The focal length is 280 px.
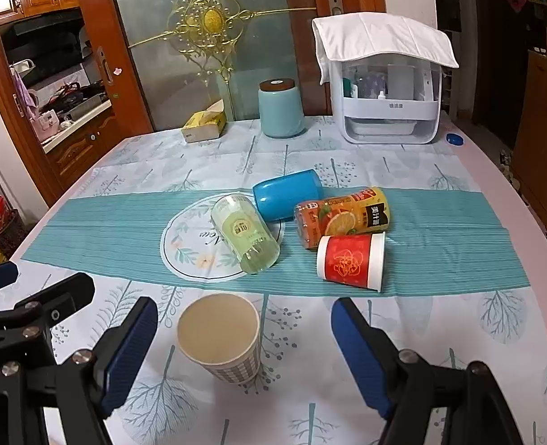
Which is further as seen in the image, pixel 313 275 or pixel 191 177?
pixel 191 177

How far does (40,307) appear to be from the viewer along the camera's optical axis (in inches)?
3.29

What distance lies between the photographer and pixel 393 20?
428 millimetres

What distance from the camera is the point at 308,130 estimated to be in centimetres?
69.0

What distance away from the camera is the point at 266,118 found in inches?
25.46

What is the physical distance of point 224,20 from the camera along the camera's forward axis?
623 millimetres

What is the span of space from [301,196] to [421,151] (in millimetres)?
365

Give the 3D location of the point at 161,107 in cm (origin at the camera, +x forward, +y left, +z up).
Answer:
(82.8, 37.3, 39.7)

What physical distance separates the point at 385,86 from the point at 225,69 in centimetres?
47.4

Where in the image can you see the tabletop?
(468,349)

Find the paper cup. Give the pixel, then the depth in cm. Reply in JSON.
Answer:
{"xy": [219, 337], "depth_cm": 21.5}

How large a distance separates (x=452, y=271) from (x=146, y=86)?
0.96 metres

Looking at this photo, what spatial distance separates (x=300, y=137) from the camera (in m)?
0.66

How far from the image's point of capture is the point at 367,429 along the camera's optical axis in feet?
0.65

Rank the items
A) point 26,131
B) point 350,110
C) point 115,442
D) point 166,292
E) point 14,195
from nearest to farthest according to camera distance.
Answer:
point 115,442 < point 166,292 < point 350,110 < point 26,131 < point 14,195

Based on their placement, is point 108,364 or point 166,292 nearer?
point 108,364

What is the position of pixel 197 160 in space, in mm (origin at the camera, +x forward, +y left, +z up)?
(634, 180, 150)

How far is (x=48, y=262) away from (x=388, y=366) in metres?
0.60

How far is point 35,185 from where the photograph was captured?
3.530 ft
